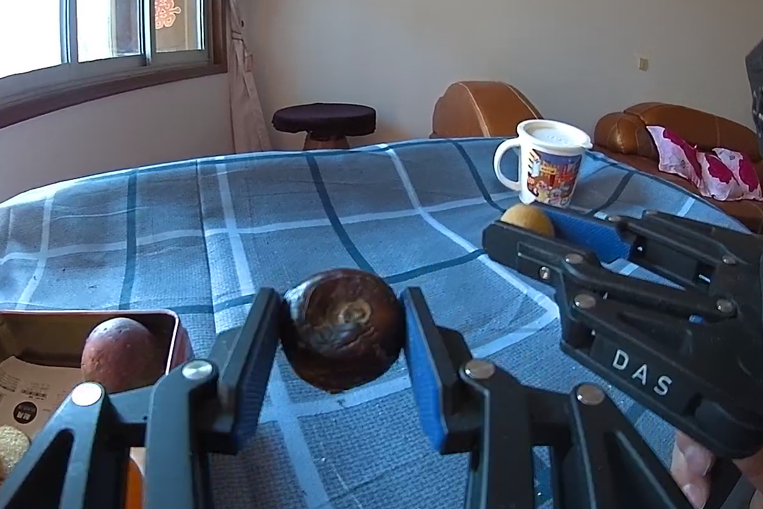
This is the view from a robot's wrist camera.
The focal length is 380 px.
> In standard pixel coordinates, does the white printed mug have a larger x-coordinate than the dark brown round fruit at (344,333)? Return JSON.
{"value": "yes"}
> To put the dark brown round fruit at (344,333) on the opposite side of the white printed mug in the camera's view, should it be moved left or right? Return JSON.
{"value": "right"}
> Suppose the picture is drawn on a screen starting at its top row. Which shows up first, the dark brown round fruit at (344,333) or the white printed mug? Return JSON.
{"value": "the white printed mug"}
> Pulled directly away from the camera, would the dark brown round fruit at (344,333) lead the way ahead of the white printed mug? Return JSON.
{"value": "no"}
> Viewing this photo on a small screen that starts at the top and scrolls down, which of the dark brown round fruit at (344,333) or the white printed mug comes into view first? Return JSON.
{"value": "the white printed mug"}
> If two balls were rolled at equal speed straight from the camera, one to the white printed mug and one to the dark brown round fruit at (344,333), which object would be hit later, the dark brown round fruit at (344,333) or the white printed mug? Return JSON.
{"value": "the white printed mug"}
